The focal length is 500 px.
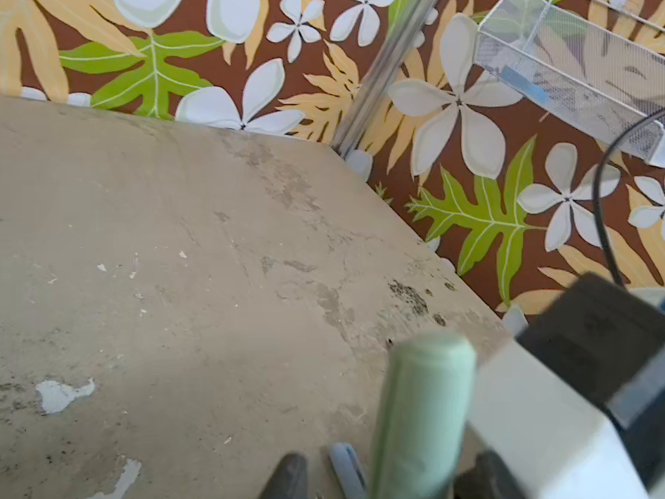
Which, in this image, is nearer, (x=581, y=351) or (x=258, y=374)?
(x=581, y=351)

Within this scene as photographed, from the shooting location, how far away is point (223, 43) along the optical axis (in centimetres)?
65.9

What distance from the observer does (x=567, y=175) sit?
27.10 inches

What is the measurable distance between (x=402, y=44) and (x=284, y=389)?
63.6 cm

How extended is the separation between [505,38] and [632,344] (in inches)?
26.94

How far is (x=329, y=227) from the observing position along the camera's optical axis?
0.641 m

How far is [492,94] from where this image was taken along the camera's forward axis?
2.478 feet

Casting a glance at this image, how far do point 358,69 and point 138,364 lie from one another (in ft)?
2.092

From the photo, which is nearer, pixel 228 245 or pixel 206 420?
pixel 206 420

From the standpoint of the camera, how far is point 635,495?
0.094m

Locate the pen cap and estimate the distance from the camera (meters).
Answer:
[421, 415], 0.091 meters

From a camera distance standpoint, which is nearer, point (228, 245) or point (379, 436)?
point (379, 436)

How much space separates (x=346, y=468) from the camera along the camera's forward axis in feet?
1.188

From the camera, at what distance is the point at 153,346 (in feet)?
1.233

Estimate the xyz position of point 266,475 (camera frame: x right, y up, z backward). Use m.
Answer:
(-0.039, -0.134, -0.344)

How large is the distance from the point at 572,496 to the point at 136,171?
0.512 metres

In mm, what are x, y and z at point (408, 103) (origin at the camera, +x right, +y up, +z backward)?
(139, 245, -864)

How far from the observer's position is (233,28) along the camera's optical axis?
2.146ft
